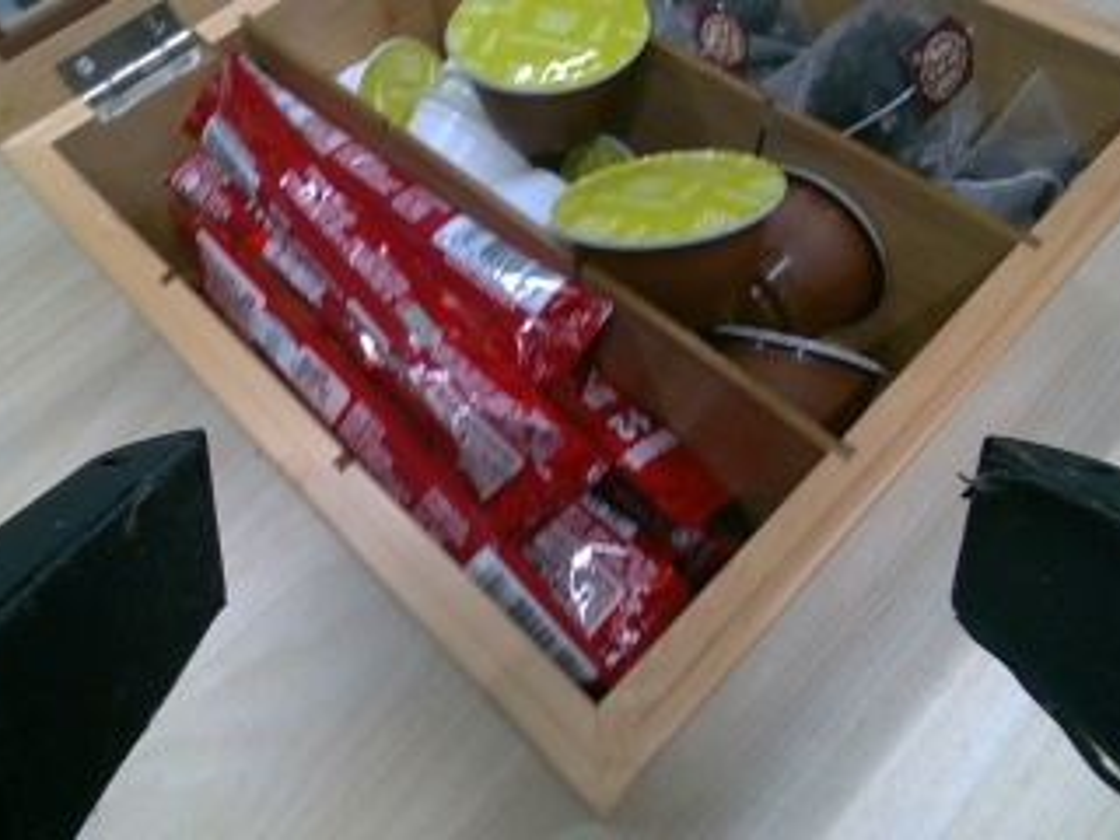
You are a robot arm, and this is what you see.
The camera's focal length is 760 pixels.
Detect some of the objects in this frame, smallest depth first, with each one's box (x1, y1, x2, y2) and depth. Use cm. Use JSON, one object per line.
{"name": "red stick packet", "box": [192, 220, 490, 556], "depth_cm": 16.7}
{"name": "red stick packet", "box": [518, 494, 693, 686], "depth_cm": 16.9}
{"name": "red stick packet", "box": [186, 56, 612, 385], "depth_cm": 16.9}
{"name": "red stick packet", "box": [553, 368, 732, 528], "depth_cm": 18.3}
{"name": "red stick packet", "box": [592, 472, 756, 592], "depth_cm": 18.4}
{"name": "tea bag", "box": [763, 0, 980, 178], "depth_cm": 18.9}
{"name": "tea bag", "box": [945, 70, 1085, 228], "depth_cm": 20.8}
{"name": "white plastic cup", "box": [494, 168, 567, 228], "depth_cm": 21.2}
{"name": "white plastic cup", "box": [406, 91, 532, 186], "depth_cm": 22.7}
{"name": "white plastic cup", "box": [430, 60, 490, 126], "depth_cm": 23.9}

